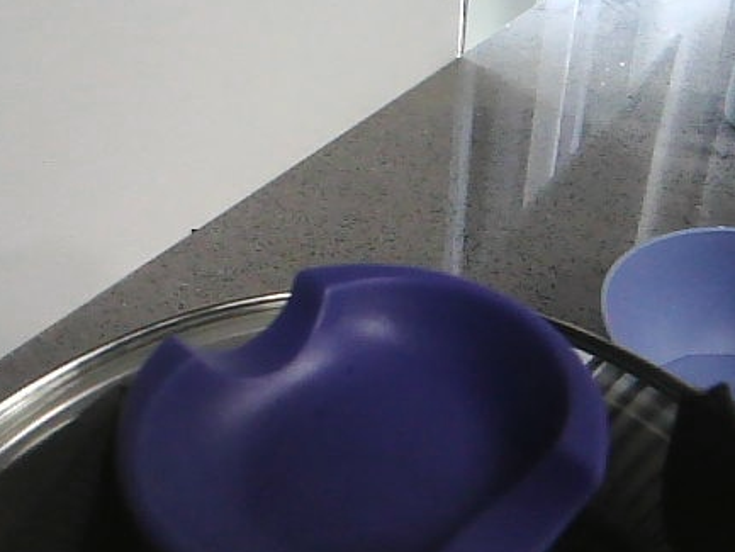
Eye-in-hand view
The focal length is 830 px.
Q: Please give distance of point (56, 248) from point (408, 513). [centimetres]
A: ~34.0 cm
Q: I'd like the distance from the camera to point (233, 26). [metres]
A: Somewhere near 0.455 m.
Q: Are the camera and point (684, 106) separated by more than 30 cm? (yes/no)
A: Yes.
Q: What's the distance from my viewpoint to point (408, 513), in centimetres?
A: Close to 10.3 cm.
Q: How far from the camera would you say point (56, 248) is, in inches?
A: Somewhere near 16.0 in.
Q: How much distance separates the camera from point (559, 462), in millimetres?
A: The camera is 101 mm from point (559, 462).
